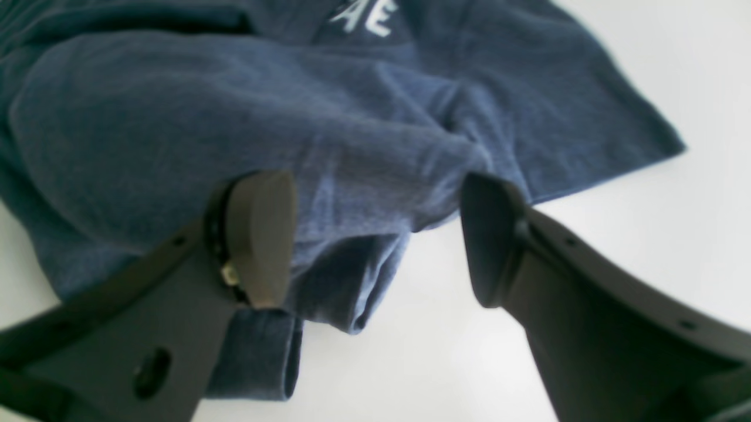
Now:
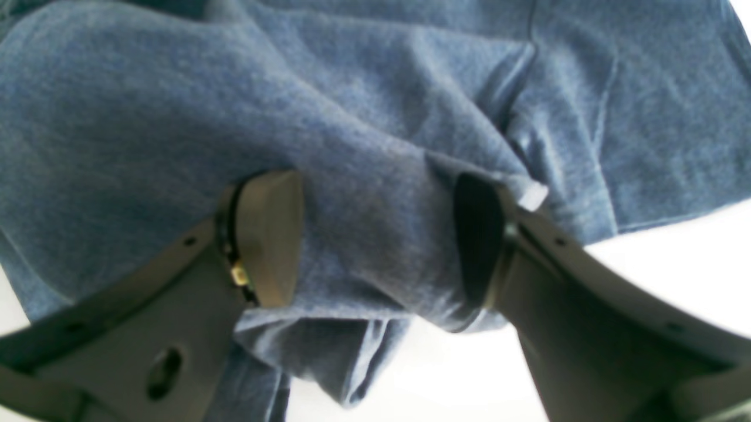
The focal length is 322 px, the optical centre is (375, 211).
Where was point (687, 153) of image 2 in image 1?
[569, 149]
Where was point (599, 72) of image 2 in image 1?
[504, 99]
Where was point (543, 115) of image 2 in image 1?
[472, 123]
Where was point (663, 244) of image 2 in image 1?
[562, 209]
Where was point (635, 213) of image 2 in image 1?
[541, 188]
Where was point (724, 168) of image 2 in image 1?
[597, 157]
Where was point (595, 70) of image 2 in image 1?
[501, 97]
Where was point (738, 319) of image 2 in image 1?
[618, 255]
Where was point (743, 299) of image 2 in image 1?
[618, 241]
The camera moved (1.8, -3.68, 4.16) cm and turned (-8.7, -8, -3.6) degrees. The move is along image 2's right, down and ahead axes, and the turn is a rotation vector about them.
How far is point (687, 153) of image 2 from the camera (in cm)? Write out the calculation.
In image 1: (569, 149)
Lens distortion: small
Without the rotation = (569, 149) rotated by (8.7, 8, 3.6) degrees = (653, 103)
Shift in y = 103 − 153 = -50 px
Pixels from centre = 103 − 211 = -108 px
Depth = (focal length × move down − pixels from centre × move ahead) / shift = (322 × (-3.68) − (-108) × 4.16) / (-50) = (-1184.96 − (-449.28)) / (-50) = -735.68 / (-50) = 14.7 cm
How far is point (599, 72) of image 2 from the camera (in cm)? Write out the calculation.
In image 1: (504, 99)
Lens distortion: small
Without the rotation = (504, 99) rotated by (8.7, 8, 3.6) degrees = (581, 41)
Shift in y = 41 − 72 = -31 px
Pixels from centre = 41 − 211 = -170 px
Depth = (focal length × move down − pixels from centre × move ahead) / shift = (322 × (-3.68) − (-170) × 4.16) / (-31) = (-1184.96 − (-707.2)) / (-31) = -477.76 / (-31) = 15.4 cm
